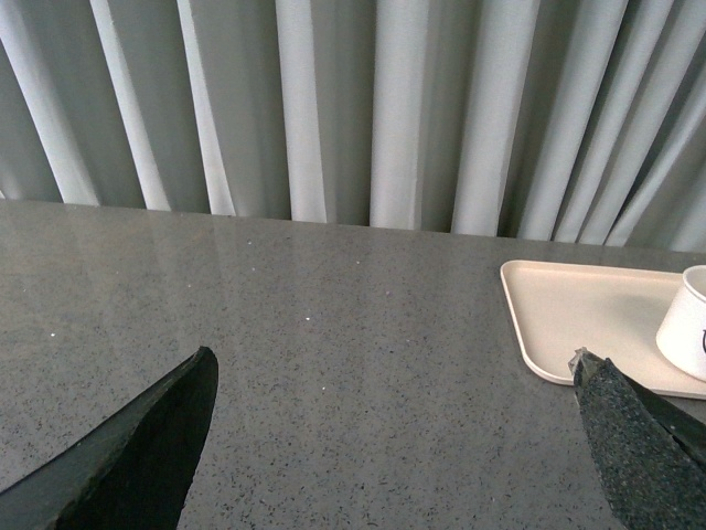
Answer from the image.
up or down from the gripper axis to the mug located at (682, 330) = down
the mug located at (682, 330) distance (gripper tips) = 43 centimetres
